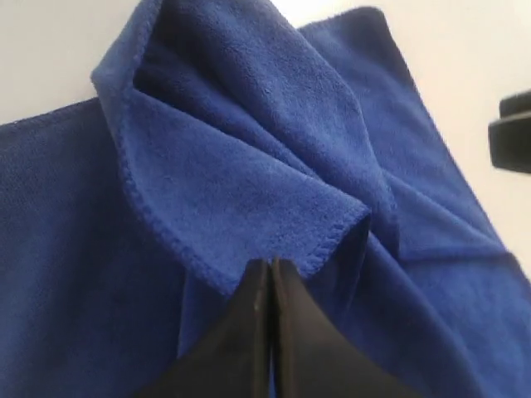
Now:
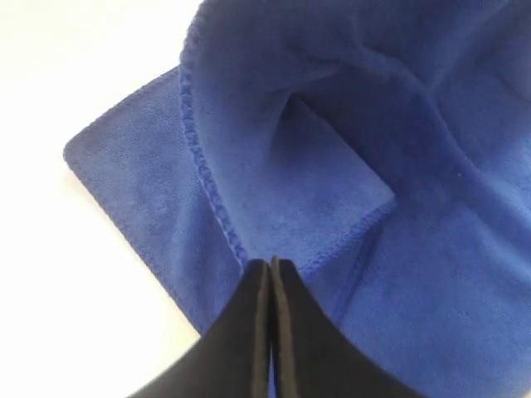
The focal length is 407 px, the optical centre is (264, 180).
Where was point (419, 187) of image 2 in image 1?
[365, 340]
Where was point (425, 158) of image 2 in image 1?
[376, 301]
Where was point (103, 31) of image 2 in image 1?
out of view
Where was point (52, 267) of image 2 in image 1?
out of view
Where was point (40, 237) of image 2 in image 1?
out of view
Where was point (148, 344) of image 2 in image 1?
out of view
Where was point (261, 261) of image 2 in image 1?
on the gripper
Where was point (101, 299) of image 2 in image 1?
out of view
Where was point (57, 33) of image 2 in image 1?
out of view
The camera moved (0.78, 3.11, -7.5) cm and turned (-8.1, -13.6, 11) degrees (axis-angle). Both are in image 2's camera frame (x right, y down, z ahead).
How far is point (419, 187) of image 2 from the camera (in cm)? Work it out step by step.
Same point in image 1: (365, 340)
Lens distortion: small
With the camera's turn undone = (365, 340) rotated by (8.1, 13.6, -11) degrees = (495, 257)
Disparity in x = 495 - 419 = 76 px
Pixels from centre = 495 - 264 = 231 px
Depth = (focal length × move right - pixels from centre × move ahead) / disparity = (407 × 0.78 - 231 × (-7.5)) / 76 = (317.46 - (-1732.5)) / 76 = 2049.96 / 76 = 27.0 cm
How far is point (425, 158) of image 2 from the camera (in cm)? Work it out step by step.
Same point in image 1: (376, 301)
Lens distortion: small
With the camera's turn undone = (376, 301) rotated by (8.1, 13.6, -11) degrees = (502, 215)
Disparity in x = 502 - 425 = 77 px
Pixels from centre = 502 - 264 = 238 px
Depth = (focal length × move right - pixels from centre × move ahead) / disparity = (407 × 0.78 - 238 × (-7.5)) / 77 = (317.46 - (-1785)) / 77 = 2102.46 / 77 = 27.3 cm
